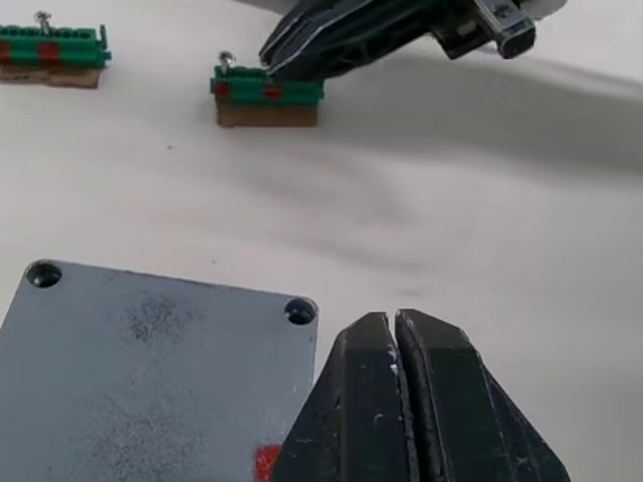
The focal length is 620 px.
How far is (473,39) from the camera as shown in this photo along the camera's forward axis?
0.24 m

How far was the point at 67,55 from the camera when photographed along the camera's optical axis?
0.26 m

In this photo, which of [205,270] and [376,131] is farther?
[376,131]

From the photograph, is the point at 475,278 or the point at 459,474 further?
the point at 475,278

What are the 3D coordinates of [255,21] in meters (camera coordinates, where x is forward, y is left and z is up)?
(0.301, 0.032, 0.105)

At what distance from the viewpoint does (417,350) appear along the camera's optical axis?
0.08 meters

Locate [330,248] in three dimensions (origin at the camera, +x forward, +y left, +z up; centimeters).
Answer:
(22.8, -0.3, -0.3)

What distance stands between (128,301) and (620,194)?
8.75 inches

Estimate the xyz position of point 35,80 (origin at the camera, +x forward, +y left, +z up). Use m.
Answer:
(0.258, 0.118, 0.066)

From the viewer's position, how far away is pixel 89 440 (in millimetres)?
122

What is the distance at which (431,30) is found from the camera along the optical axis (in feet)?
0.80

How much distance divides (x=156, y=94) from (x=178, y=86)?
1.0cm

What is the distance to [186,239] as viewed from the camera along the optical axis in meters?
0.22

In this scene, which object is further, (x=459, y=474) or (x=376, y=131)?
(x=376, y=131)

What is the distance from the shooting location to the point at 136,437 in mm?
124

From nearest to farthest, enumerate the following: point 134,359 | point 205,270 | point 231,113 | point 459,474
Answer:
point 459,474 < point 134,359 < point 205,270 < point 231,113

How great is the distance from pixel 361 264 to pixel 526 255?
68mm

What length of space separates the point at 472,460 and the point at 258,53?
10.00 inches

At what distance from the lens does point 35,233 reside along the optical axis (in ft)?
0.70

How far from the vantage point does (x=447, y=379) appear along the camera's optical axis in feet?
0.23

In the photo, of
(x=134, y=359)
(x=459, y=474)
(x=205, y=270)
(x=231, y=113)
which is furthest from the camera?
(x=231, y=113)

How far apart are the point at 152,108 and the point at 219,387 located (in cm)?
16.0

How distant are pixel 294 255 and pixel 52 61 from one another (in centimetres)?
13.4
